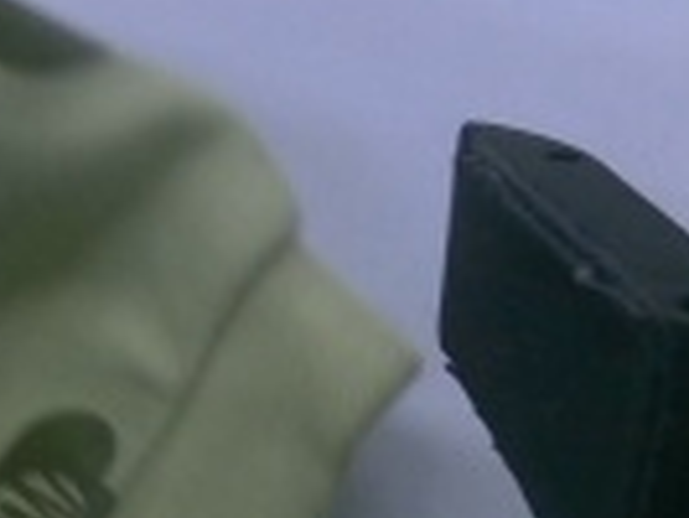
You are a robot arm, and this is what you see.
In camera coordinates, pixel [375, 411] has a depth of 12 cm.
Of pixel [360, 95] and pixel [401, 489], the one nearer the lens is pixel [401, 489].
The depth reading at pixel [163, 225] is 12 cm.
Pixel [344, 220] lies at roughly 15 cm from the camera.
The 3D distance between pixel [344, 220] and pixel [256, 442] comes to 5 cm.
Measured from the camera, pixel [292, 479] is 11 cm away.
